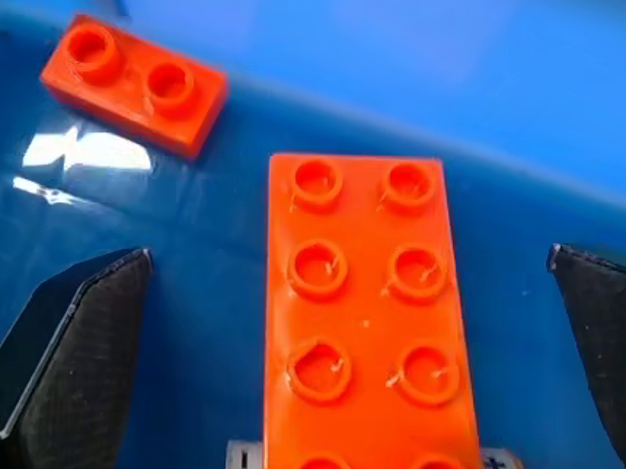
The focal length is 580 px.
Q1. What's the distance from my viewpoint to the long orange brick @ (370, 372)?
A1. ~8.3 centimetres

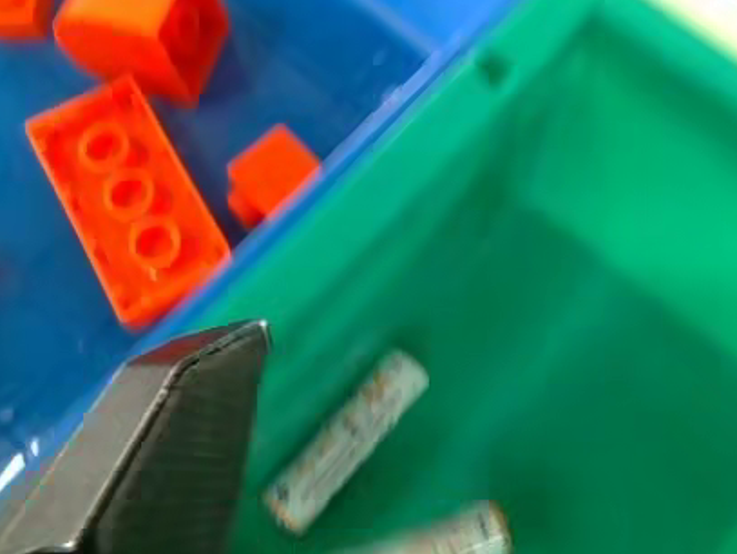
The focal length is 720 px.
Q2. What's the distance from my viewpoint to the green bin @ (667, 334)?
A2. ~18.8 centimetres

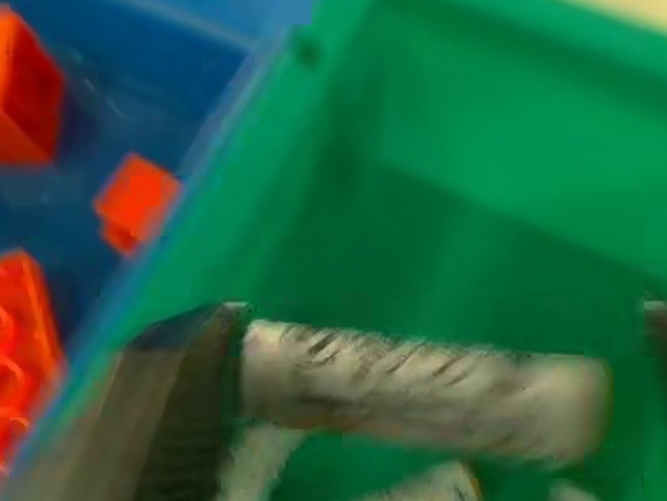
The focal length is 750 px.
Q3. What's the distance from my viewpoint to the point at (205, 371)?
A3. ~8.2 centimetres

